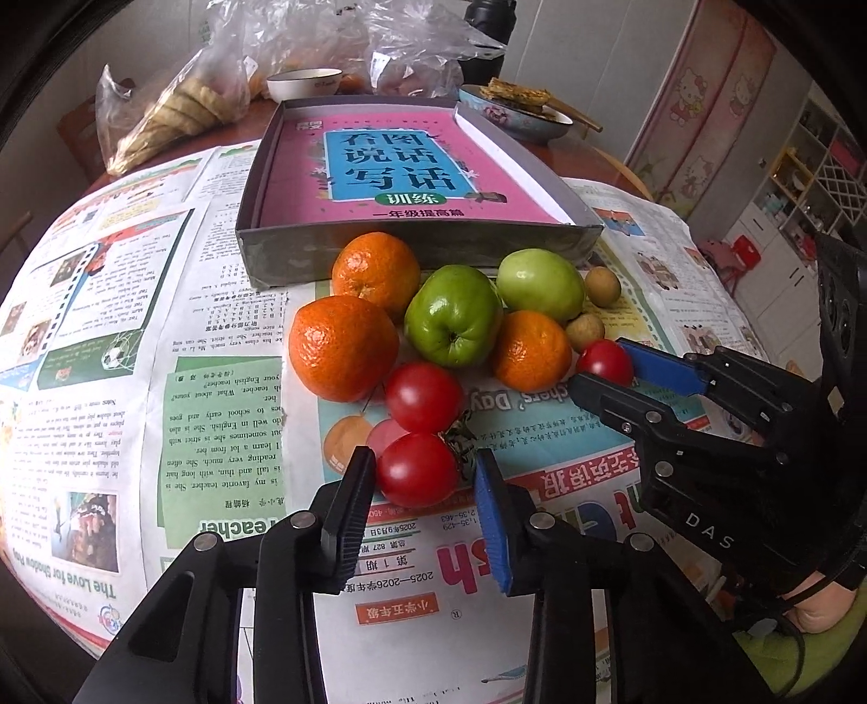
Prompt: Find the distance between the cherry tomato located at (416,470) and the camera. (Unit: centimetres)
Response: approximately 10 cm

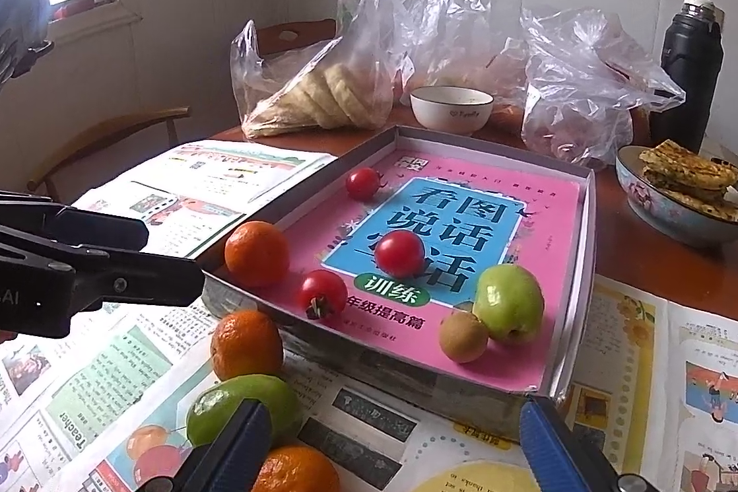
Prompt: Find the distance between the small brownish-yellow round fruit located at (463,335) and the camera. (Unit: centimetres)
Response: approximately 20 cm

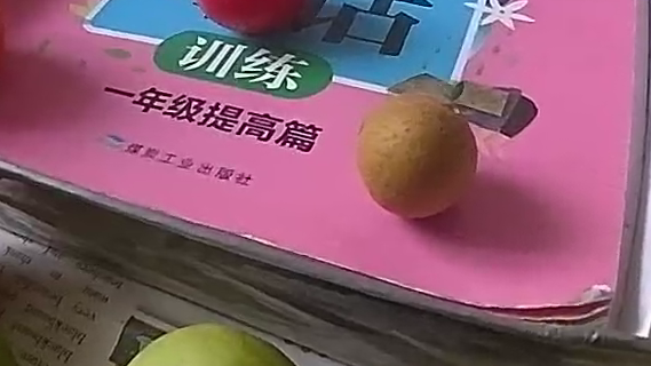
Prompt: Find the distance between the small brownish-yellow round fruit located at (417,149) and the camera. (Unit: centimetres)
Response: approximately 13 cm

